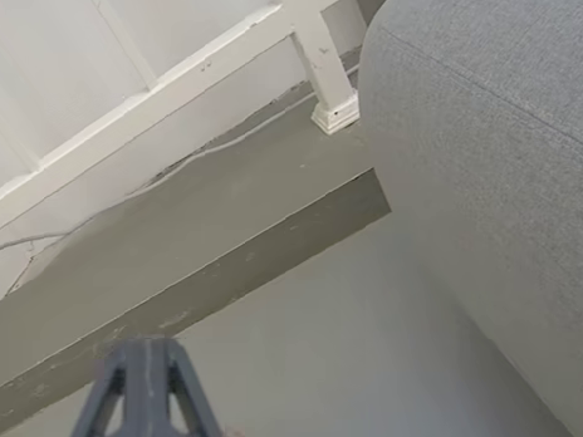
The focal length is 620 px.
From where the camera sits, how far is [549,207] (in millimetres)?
339

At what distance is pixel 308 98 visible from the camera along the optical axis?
1.040 meters

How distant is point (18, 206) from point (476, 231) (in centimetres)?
64.1

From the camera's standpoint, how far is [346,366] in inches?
26.78

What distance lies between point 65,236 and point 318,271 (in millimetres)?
508

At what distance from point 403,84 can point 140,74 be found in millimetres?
444

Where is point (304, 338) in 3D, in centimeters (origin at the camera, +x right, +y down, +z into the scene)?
(1.6, 13.9, 73.5)

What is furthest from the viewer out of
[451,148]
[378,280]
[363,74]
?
[378,280]

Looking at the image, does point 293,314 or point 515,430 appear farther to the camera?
point 293,314

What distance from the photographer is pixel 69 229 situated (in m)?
1.075

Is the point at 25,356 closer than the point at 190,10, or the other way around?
the point at 25,356

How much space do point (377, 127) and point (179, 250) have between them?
412mm

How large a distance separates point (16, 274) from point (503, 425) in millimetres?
875

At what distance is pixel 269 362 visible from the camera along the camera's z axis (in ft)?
2.384

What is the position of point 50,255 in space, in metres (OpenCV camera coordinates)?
(-0.422, 0.060, 1.049)

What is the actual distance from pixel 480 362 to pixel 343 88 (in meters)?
0.436

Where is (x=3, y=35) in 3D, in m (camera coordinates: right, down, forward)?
(-0.452, -0.298, 0.951)

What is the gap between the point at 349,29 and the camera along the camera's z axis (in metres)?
1.109

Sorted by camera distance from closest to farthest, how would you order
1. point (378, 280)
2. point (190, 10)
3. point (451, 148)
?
point (451, 148) < point (378, 280) < point (190, 10)

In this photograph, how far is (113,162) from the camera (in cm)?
106.7

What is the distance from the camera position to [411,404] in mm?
617

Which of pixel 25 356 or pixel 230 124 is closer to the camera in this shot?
pixel 25 356

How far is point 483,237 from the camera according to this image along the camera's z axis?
409mm
